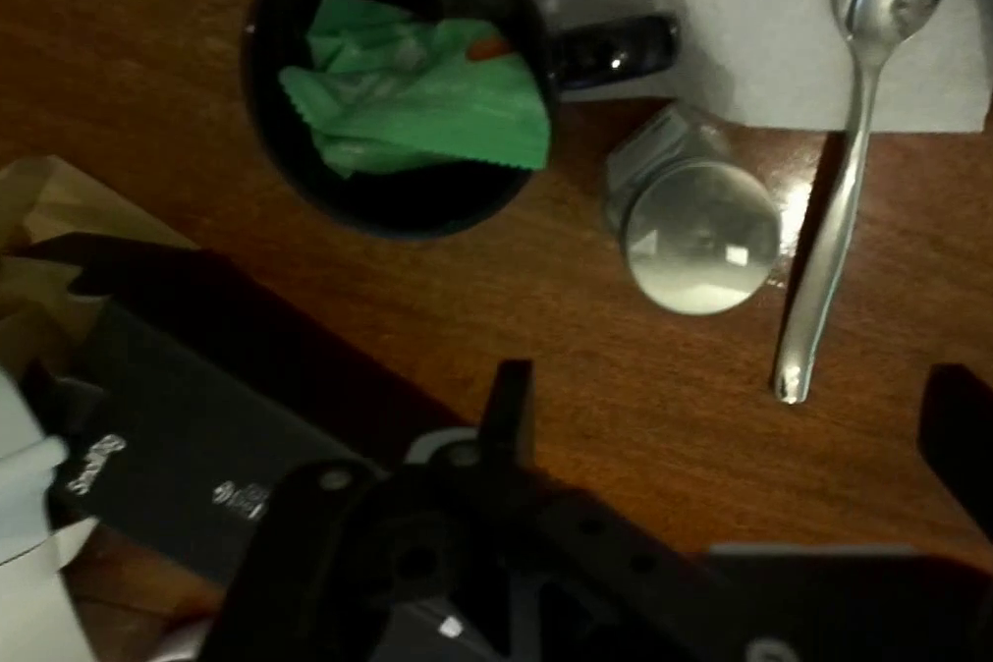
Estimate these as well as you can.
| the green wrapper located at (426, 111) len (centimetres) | 7.1 |
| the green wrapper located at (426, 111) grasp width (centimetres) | 4.7 |
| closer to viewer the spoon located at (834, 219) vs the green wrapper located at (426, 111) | green wrapper |
